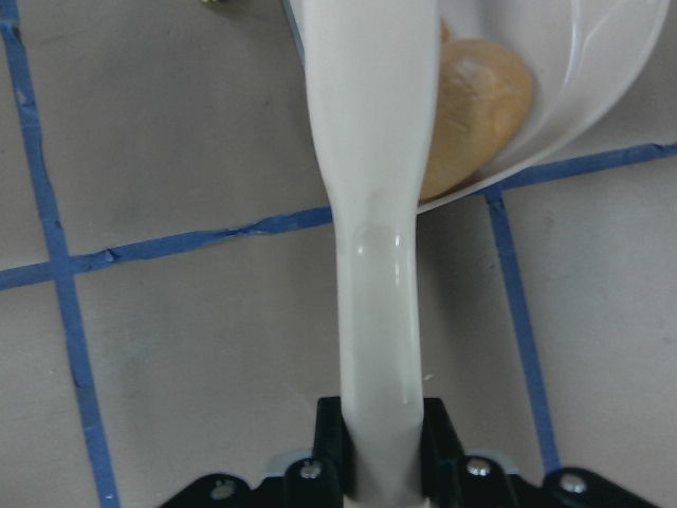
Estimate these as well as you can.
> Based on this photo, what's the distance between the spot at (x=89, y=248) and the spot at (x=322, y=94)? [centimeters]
18.2 cm.
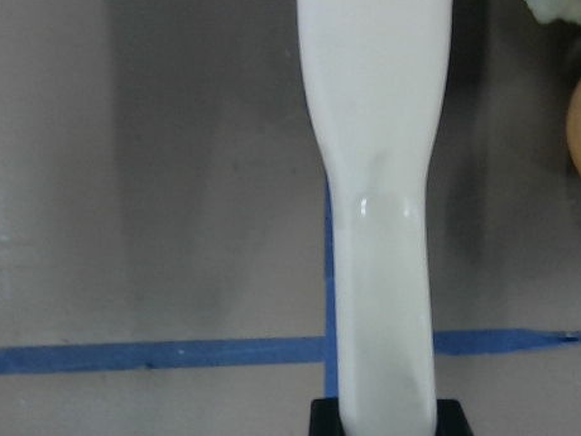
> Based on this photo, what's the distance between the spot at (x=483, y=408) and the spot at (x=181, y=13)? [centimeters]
18.7 cm.
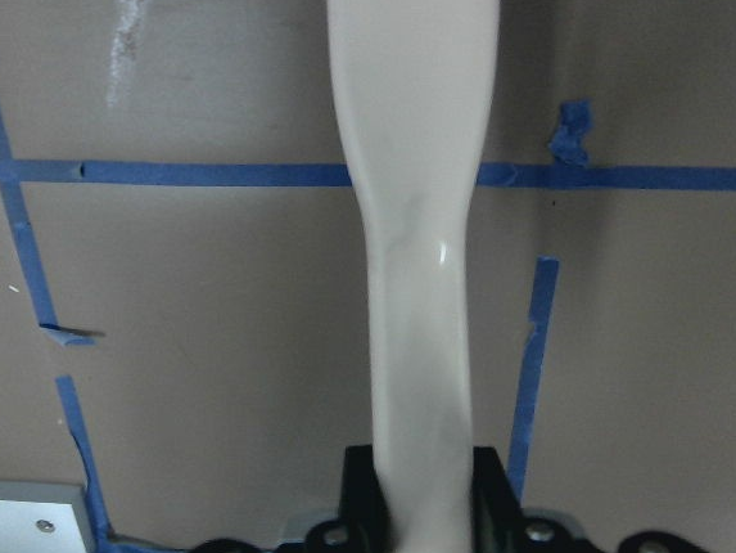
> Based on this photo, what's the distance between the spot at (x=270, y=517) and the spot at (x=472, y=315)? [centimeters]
17.2 cm.
